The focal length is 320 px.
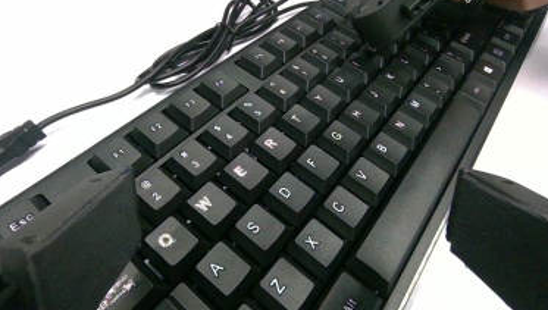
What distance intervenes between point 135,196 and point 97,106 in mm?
105

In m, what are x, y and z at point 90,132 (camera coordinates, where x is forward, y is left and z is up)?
(0.152, 0.089, 0.011)

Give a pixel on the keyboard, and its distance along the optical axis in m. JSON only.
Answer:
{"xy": [298, 163], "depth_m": 0.132}

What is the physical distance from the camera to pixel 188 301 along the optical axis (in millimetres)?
96

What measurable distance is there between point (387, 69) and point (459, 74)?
1.73 inches

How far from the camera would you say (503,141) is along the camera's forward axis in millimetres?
181

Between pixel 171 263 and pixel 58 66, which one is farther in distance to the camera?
pixel 58 66

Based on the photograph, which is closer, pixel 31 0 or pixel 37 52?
pixel 37 52

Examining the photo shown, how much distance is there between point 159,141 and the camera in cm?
12.7

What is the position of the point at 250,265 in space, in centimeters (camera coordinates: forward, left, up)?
(10.7, 0.8, -3.7)

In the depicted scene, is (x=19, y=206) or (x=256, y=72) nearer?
(x=19, y=206)

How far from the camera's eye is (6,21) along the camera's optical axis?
19.6cm

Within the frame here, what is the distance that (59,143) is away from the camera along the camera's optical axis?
0.481 ft

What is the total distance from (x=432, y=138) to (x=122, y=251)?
13.8 centimetres

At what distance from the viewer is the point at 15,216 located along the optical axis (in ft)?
0.337

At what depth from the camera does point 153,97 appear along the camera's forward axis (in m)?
0.171

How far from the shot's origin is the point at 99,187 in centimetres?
7.0

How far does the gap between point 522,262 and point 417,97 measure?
11.4 cm
